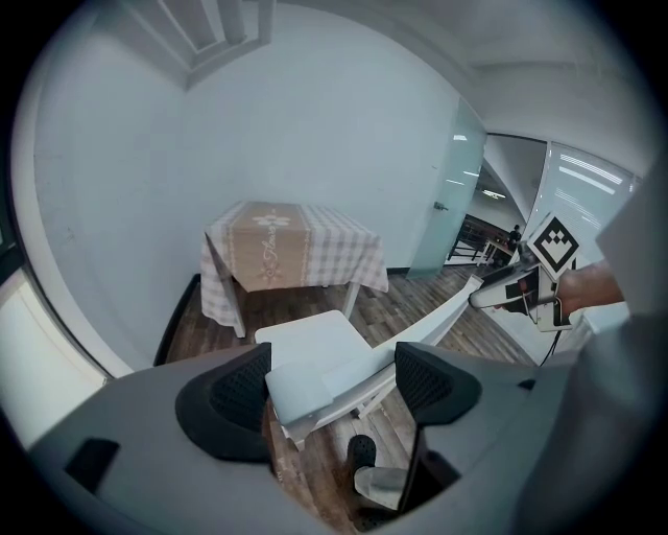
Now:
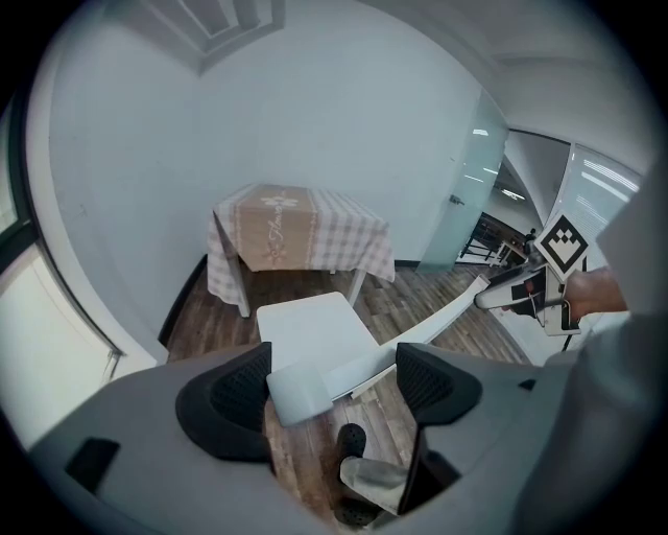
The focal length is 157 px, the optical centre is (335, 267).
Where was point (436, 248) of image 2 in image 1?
[424, 253]
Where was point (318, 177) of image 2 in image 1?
[307, 192]
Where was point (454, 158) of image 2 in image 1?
[436, 166]
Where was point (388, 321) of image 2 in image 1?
[385, 329]
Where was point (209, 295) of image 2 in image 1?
[203, 317]
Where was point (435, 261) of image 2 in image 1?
[424, 266]
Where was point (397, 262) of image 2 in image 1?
[388, 271]
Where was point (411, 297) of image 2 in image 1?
[404, 303]
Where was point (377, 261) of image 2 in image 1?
[370, 273]
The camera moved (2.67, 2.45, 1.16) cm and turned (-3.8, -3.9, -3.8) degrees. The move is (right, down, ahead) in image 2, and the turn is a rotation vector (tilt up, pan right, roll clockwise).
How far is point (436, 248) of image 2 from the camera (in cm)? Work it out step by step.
In image 1: (424, 253)
Lens distortion: too large to triangulate
Depth ~ 177.8 cm
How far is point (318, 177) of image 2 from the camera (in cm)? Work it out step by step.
In image 1: (307, 192)
Lens distortion: too large to triangulate
Depth ~ 111.4 cm
